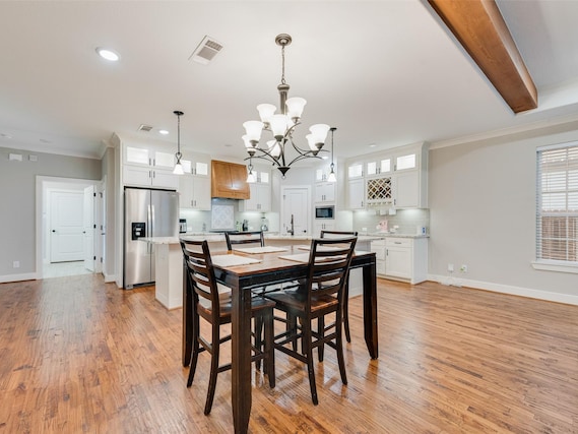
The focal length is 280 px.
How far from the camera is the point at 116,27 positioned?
200 centimetres

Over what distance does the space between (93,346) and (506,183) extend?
5830 mm

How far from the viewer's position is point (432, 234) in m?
5.41

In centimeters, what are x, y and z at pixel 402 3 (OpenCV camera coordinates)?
(74, -139, 186)

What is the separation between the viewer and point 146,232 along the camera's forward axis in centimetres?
473

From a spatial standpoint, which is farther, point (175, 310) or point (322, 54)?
point (175, 310)

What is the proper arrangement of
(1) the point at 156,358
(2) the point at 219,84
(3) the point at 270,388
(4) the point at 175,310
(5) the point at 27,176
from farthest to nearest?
(5) the point at 27,176
(4) the point at 175,310
(2) the point at 219,84
(1) the point at 156,358
(3) the point at 270,388

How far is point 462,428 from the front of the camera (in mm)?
1609

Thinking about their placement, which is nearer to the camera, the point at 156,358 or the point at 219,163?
the point at 156,358

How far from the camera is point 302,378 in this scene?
2058mm

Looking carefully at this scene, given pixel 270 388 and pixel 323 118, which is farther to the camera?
pixel 323 118

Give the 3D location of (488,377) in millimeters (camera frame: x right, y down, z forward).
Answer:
(1451, 1176, 2127)

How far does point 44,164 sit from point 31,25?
4368 millimetres

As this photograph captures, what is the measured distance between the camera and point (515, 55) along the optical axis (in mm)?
2718

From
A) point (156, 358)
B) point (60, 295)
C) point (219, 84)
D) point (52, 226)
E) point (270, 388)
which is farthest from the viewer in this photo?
point (52, 226)

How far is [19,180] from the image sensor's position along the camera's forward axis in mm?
4961

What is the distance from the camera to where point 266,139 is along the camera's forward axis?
4.73 metres

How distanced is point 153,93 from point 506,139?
16.8ft

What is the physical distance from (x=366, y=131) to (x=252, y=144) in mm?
2709

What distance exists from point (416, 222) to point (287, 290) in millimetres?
4075

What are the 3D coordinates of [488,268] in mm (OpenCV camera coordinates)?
(3226, 845, 4728)

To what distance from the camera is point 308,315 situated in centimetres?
183

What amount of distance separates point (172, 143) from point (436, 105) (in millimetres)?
4270
